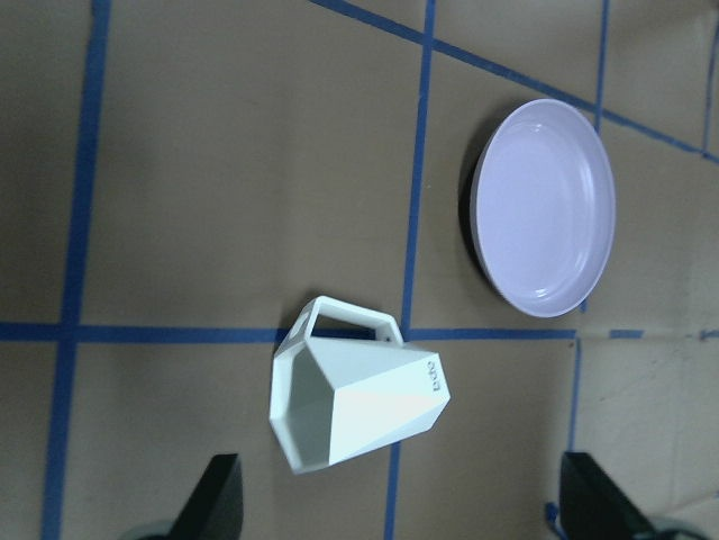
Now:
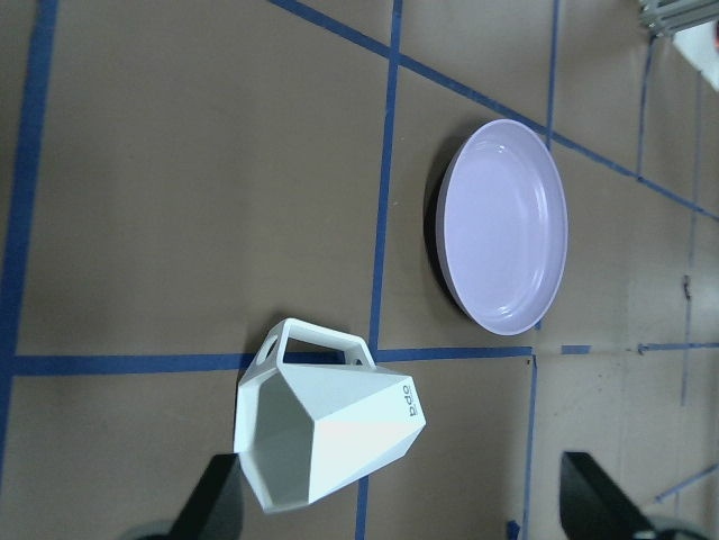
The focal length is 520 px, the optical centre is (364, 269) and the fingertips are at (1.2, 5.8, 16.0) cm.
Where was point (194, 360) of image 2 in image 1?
[234, 333]
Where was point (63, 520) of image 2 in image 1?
[120, 465]
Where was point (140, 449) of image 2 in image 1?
[186, 410]
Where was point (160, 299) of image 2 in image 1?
[203, 279]
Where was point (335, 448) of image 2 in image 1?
[352, 414]
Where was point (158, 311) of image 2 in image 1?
[202, 289]
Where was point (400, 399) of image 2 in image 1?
[423, 374]
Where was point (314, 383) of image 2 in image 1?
[338, 355]
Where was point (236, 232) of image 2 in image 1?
[272, 217]
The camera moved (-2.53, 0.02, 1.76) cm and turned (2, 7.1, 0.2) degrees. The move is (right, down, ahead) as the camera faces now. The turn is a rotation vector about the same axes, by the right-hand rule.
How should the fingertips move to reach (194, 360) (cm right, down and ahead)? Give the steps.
In image 1: (234, 333)
Lens distortion: small
Corrected for the turn = (234, 333) rotated by (-2, -7.1, -0.2) degrees = (162, 355)
Parallax in x = 162 − 194 = -32 px
Pixels from centre = 162 − 364 = -202 px
Depth = (focal length × move right − pixels from centre × move ahead) / parallax = (520 × (-2.53) − (-202) × 1.76) / (-32) = (-1315.6 − (-355.52)) / (-32) = -960.08 / (-32) = 30.0 cm
Right of the camera = (x − centre x) × depth / focal length = (194 − 364) × 30.0 / 520 = -9.8 cm
Down from the camera = (y − centre y) × depth / focal length = (360 − 269) × 30.0 / 520 = 5.2 cm
Offset = (right, down, depth) − fingertips = (-9.8, 5.2, 30.0) − (1.2, 5.8, 16.0) = (-11.0, -0.6, 14.0) cm
Between the fingers? no
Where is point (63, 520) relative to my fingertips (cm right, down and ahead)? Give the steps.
In image 1: (120, 465)
Lens distortion: small
Corrected for the turn = (120, 465) rotated by (-2, -7.1, -0.2) degrees = (32, 502)
Parallax in x = 32 − 63 = -31 px
Pixels from centre = 32 − 364 = -332 px
Depth = (focal length × move right − pixels from centre × move ahead) / parallax = (520 × (-2.53) − (-332) × 1.76) / (-31) = (-1315.6 − (-584.32)) / (-31) = -731.28 / (-31) = 23.6 cm
Right of the camera = (x − centre x) × depth / focal length = (63 − 364) × 23.6 / 520 = -13.7 cm
Down from the camera = (y − centre y) × depth / focal length = (520 − 269) × 23.6 / 520 = 11.4 cm
Offset = (right, down, depth) − fingertips = (-13.7, 11.4, 23.6) − (1.2, 5.8, 16.0) = (-14.9, 5.6, 7.6) cm
Between the fingers? no
